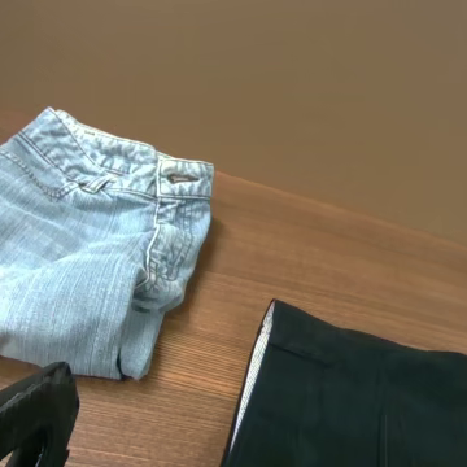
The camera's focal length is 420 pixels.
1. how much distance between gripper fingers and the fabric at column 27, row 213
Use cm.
About 33.7 centimeters
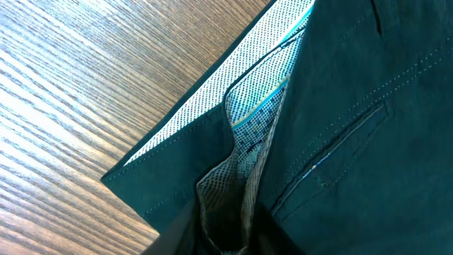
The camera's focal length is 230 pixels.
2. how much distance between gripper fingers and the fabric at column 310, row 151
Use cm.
About 9.5 centimeters
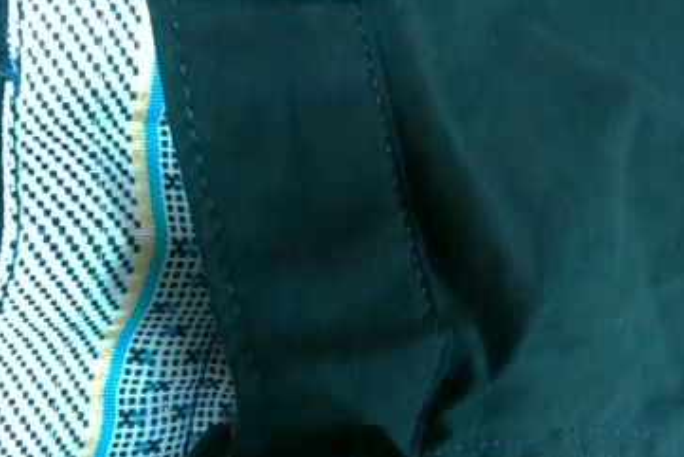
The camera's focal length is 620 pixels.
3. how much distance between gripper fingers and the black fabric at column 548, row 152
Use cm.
About 8.1 centimeters
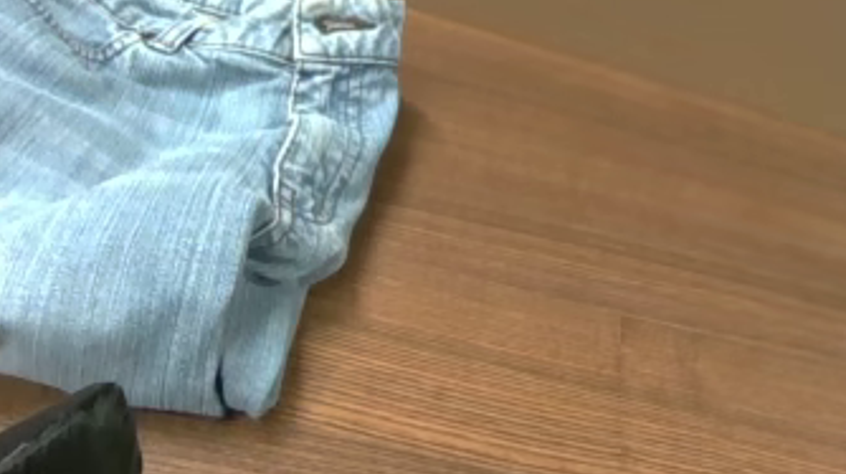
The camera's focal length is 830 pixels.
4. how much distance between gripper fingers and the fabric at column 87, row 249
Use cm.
About 21.0 centimeters
